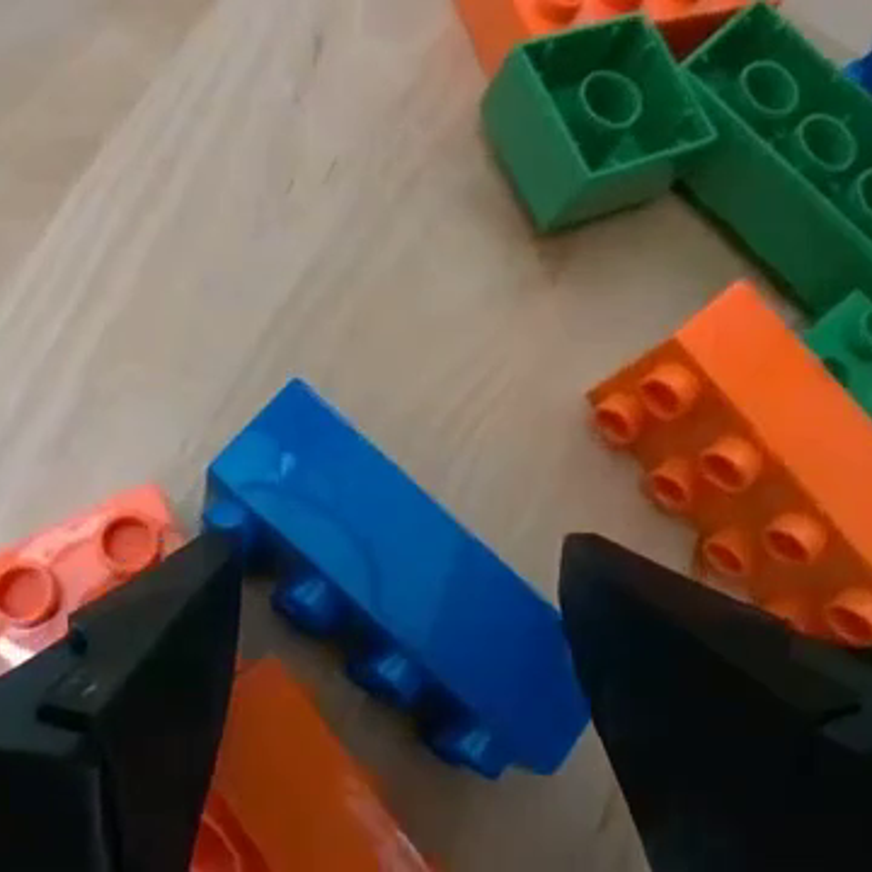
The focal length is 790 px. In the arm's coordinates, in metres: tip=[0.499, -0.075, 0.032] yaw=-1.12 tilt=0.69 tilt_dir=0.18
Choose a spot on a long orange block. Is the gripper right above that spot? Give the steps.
Long orange block: pixel (769, 473)
Where the gripper would land: (398, 580)
Gap right in the picture: about 0.064 m
Gap up in the picture: about 0.019 m
Picture right, in the arm's axes = (cos(yaw), sin(yaw)) = (cos(-1.12), sin(-1.12)) = (0.436, -0.900)
Picture up, in the arm's axes = (-sin(yaw), cos(yaw)) = (0.900, 0.436)
Move = gap right * picture right + gap up * picture up = 0.064 * (0.436, -0.900) + 0.019 * (0.900, 0.436) = (0.045, -0.049) m
Goal = tip + move = (0.499, -0.075) + (0.045, -0.049) = (0.544, -0.124) m
Distance to move = sqrt(0.045^2 + (-0.049)^2) = 0.067 m
Lined up (within 0.02 m)? 0.067 >= 0.02, so no
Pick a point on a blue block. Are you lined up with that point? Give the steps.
Blue block: pixel (381, 594)
Where the gripper would land: (398, 580)
Gap right in the picture: about -0.003 m
Gap up in the picture: about -0.002 m
Picture right, in the arm's axes = (cos(yaw), sin(yaw)) = (cos(-1.12), sin(-1.12)) = (0.436, -0.900)
Picture up, in the arm's axes = (-sin(yaw), cos(yaw)) = (0.900, 0.436)
Move = gap right * picture right + gap up * picture up = -0.003 * (0.436, -0.900) + (-0.002) * (0.900, 0.436) = (-0.003, 0.002) m
Goal = tip + move = (0.499, -0.075) + (-0.003, 0.002) = (0.496, -0.073) m
Distance to move = sqrt((-0.003)^2 + 0.002^2) = 0.004 m
Lined up (within 0.02 m)? 0.004 < 0.02, so yes
